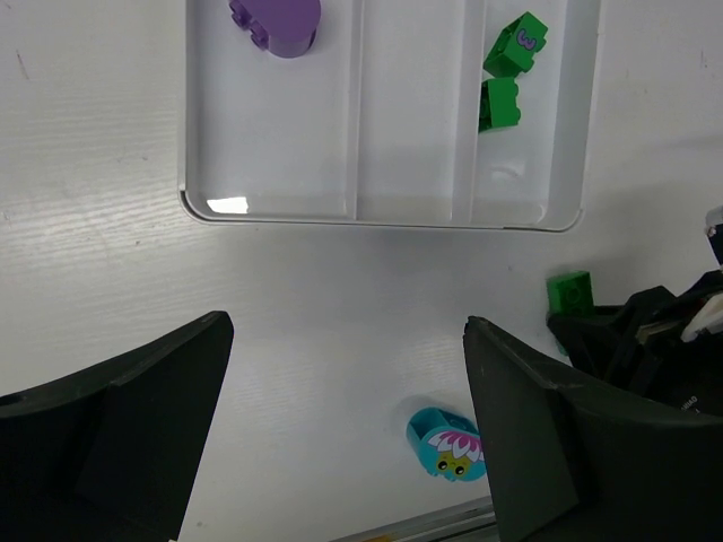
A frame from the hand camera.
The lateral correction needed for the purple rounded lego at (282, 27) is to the left.
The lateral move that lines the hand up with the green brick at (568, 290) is 16.7 centimetres right.
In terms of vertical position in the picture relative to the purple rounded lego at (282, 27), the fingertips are further down.
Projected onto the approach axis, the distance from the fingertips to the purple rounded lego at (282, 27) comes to 19.4 centimetres.
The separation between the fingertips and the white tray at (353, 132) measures 19.5 centimetres.
